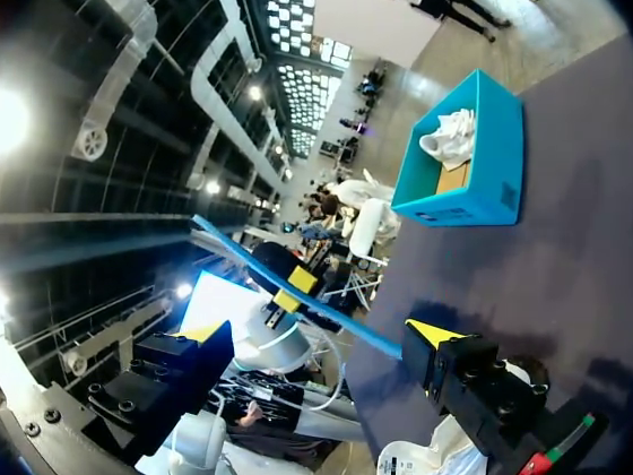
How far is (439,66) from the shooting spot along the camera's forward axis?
273.7cm

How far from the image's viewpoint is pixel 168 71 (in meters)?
3.322

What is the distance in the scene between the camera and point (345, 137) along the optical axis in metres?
7.182

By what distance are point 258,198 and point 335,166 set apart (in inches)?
107.31

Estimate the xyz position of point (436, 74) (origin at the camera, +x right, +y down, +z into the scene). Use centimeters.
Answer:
(192.0, -262.1, 278.7)

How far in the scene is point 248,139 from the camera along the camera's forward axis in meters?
7.148

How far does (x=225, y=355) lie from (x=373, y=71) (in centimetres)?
790.6

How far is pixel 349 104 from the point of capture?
6.693 metres

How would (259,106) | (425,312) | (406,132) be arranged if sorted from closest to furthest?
(425,312), (406,132), (259,106)

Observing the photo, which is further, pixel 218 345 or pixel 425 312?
pixel 425 312

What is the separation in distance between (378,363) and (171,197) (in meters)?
6.414

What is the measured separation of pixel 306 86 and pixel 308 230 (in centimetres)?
581.3

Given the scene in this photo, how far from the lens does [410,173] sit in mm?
672

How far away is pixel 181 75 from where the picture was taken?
370.8 cm

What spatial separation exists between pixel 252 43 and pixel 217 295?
706.6cm

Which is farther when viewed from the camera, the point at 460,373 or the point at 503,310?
the point at 503,310

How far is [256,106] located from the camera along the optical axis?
6978 millimetres

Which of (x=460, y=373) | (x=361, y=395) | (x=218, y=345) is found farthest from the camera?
(x=361, y=395)

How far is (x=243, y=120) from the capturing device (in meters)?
6.675

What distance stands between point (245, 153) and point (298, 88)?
2.844m

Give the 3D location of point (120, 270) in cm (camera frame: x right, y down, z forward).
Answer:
(-451.2, 76.6, 406.1)

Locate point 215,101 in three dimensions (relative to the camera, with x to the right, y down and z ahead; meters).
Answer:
(-2.678, -3.591, 5.130)

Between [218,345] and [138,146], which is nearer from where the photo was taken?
[218,345]
